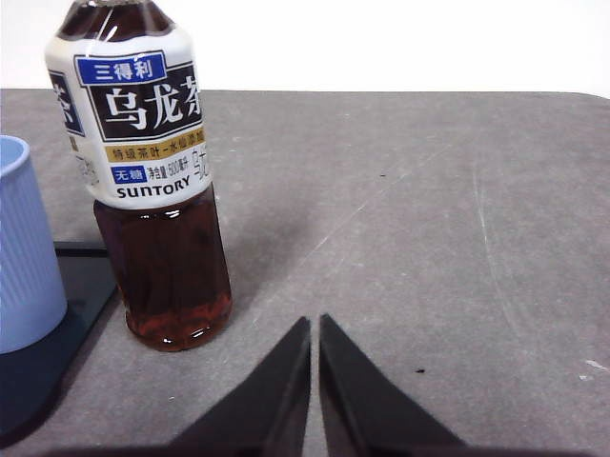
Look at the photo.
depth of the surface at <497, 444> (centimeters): 21.6
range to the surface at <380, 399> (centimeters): 7.8
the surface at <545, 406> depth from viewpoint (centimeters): 23.3
